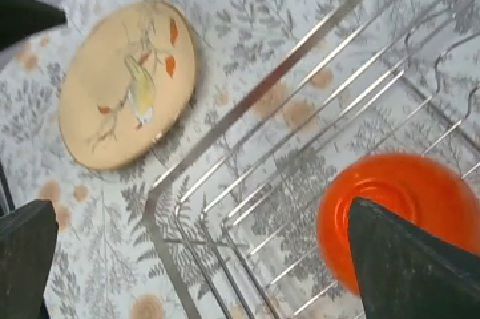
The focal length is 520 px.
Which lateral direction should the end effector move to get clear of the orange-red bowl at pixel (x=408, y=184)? left
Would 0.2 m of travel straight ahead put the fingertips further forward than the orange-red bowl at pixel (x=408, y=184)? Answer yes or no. yes
